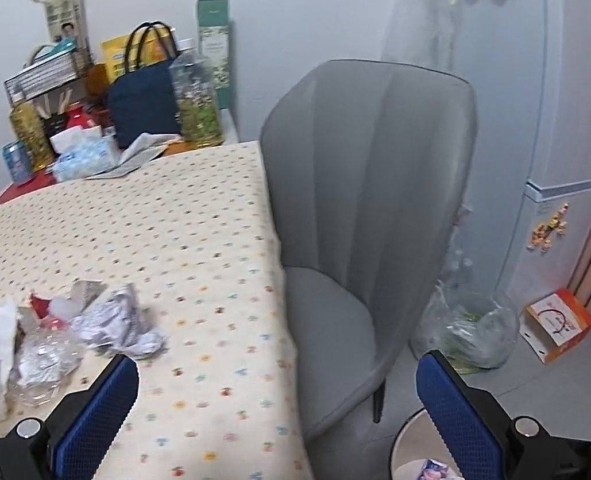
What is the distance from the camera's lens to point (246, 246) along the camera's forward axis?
1.312 ft

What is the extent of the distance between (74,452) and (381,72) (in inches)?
27.86

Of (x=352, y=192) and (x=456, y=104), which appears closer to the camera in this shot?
(x=456, y=104)

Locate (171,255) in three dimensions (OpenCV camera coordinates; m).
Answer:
(-0.144, 0.018, 0.394)

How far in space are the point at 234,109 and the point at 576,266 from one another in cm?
139.9

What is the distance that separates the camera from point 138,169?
24.58 inches

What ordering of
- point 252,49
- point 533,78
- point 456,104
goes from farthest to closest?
1. point 252,49
2. point 533,78
3. point 456,104

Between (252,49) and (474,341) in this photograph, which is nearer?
(474,341)

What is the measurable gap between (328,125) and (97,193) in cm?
46.6

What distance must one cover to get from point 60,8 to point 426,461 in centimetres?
150.1

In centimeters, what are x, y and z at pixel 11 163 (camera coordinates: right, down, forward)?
(-70.0, -20.1, 65.3)

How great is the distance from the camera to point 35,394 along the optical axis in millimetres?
233

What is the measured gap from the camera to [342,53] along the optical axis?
1.035 meters

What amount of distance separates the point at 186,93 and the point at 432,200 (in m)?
0.493

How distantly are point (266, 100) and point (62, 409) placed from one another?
1.128 metres

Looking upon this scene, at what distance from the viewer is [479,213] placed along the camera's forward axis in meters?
1.069

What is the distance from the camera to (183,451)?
8.02 inches

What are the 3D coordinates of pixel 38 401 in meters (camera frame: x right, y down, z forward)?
(-0.227, 0.142, 0.227)

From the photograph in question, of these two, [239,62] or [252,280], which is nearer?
[252,280]

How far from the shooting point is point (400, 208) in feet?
1.883

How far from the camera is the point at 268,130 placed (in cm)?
73.3

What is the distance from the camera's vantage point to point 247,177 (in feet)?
1.837

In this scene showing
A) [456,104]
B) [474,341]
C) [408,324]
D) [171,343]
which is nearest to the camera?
[171,343]
